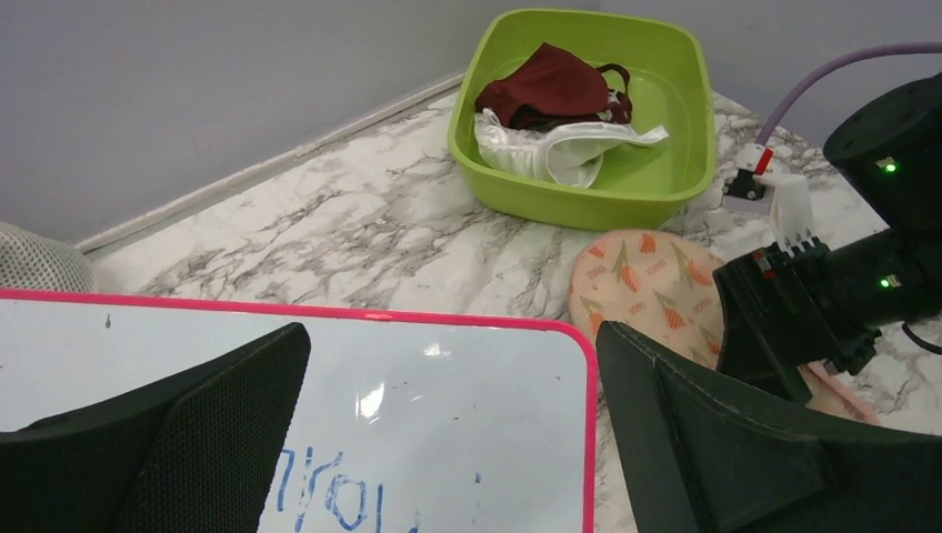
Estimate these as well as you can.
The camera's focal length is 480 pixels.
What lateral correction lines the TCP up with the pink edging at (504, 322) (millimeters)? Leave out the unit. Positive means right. +25
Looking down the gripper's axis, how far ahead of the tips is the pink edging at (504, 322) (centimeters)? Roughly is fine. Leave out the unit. 7
